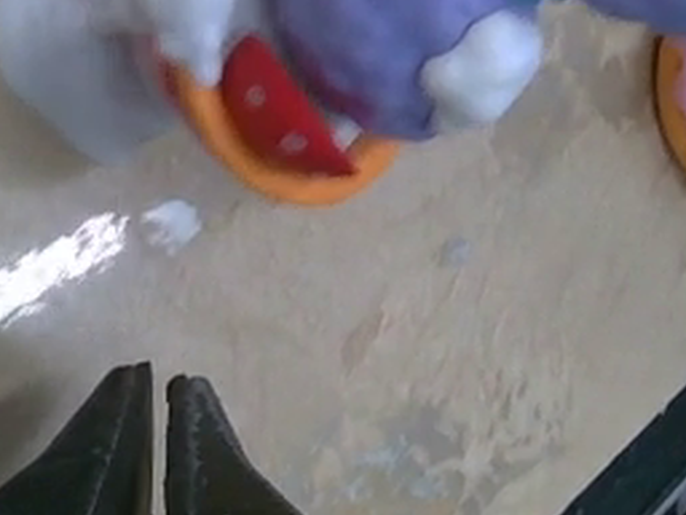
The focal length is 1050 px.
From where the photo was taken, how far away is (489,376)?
0.232 metres

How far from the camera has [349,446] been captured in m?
0.206

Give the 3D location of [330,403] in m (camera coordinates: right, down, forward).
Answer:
(-0.003, 0.028, 0.202)

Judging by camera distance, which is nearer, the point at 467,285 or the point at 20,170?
the point at 20,170

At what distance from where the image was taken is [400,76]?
0.115 m

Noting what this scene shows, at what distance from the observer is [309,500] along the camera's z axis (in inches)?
7.86

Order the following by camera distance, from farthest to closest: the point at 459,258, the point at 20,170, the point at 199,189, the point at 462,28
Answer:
the point at 459,258
the point at 199,189
the point at 20,170
the point at 462,28

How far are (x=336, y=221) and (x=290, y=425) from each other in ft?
0.129

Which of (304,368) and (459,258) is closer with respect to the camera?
(304,368)

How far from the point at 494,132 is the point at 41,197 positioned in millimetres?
108

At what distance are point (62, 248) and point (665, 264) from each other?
168 mm

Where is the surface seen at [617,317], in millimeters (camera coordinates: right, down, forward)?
(66, 14, 262)

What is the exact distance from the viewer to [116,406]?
126 mm

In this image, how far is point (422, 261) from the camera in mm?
218

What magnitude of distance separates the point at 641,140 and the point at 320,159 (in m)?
0.162

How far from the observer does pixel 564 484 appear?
0.251m

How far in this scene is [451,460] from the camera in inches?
8.87

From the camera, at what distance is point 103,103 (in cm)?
16.5

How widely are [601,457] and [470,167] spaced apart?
0.271 feet

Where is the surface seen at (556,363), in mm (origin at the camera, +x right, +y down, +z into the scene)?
(48, 24, 248)

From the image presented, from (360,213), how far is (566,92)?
2.74 inches

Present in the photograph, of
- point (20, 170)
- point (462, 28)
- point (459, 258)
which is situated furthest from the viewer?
point (459, 258)

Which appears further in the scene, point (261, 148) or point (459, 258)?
point (459, 258)
